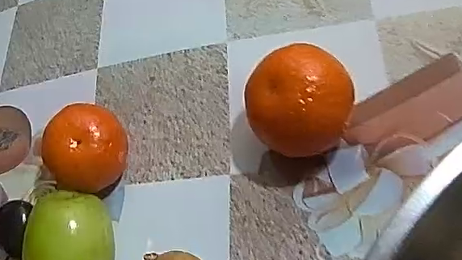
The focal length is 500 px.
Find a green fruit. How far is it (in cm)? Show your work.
Position in the image: (70, 229)
Opposite edges: (22, 256), (113, 256)
Size in the image = 113 - 22 = 91 px
Actual size ≈ 3.5 cm
Depth = focal length · actual size / size in the image = 500 · 3.5 / 91 = 19.2 cm
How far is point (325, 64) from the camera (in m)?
0.16
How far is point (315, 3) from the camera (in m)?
0.21
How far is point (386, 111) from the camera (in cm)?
17.6
